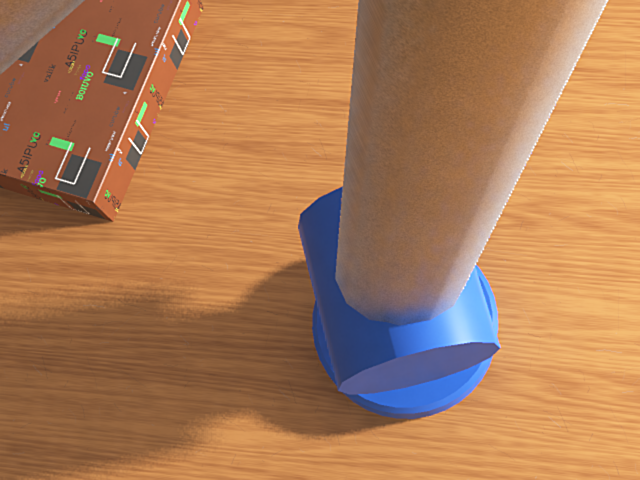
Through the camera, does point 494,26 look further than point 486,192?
No

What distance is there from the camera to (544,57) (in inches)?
11.82

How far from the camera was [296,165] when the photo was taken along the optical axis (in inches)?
32.48

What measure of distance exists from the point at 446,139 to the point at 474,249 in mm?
143

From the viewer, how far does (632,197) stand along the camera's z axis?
0.777 m

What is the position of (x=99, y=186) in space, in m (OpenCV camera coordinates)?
(-0.178, -0.043, 0.790)

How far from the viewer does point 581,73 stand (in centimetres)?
81.6

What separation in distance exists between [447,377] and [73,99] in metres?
0.385

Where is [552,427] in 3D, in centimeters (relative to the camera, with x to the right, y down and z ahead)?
(17.4, 14.0, 73.0)

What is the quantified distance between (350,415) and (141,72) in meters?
0.332

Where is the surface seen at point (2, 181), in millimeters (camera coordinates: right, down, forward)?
(-269, -50, 828)

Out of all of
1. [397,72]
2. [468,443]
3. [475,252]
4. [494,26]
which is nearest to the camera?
[494,26]

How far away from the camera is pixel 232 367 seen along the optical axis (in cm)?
77.8

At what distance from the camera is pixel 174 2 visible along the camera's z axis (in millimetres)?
835

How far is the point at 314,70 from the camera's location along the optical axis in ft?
2.791

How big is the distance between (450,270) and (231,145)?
386 millimetres

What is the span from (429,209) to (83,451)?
0.466 metres

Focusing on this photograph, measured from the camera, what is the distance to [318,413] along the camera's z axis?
2.484 feet

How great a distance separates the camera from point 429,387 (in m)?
0.717

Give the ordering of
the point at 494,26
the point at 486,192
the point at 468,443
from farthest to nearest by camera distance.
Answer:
1. the point at 468,443
2. the point at 486,192
3. the point at 494,26

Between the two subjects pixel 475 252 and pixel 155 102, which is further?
pixel 155 102

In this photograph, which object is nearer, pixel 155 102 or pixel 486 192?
pixel 486 192

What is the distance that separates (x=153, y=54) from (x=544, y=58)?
570 mm
